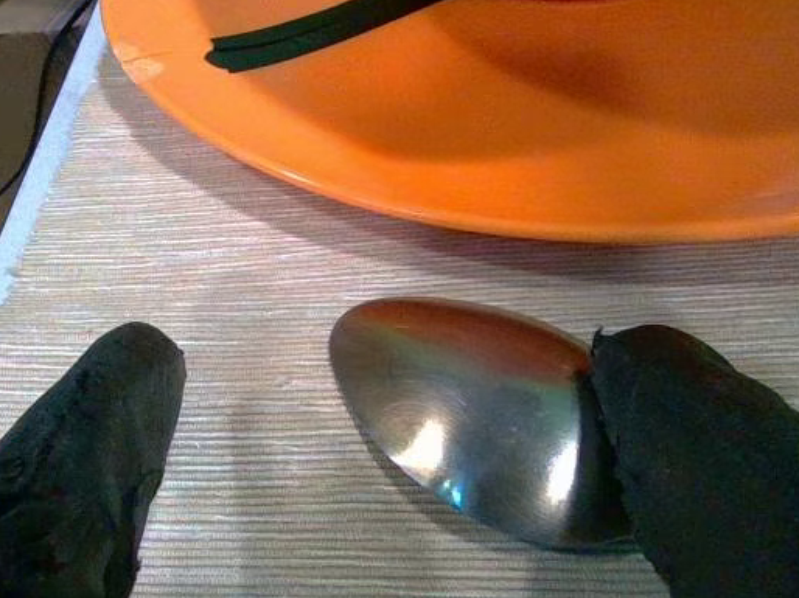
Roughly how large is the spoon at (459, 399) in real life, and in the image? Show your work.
True size ~ 5.4 cm
Edge pixels: (329, 341), (611, 466)
Size in the image = sqrt((611 - 329)**2 + (466 - 341)**2) = 308 px
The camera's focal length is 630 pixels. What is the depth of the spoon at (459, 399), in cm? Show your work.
Distance = focal length * true size / size in the image = 630 * 5.4 / 308 = 11.0 cm
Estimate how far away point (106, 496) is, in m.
0.072
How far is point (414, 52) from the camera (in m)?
0.166
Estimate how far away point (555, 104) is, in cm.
14.5
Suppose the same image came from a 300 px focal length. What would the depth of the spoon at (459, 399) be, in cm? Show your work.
Distance = focal length * true size / size in the image = 300 * 5.4 / 308 = 5.3 cm
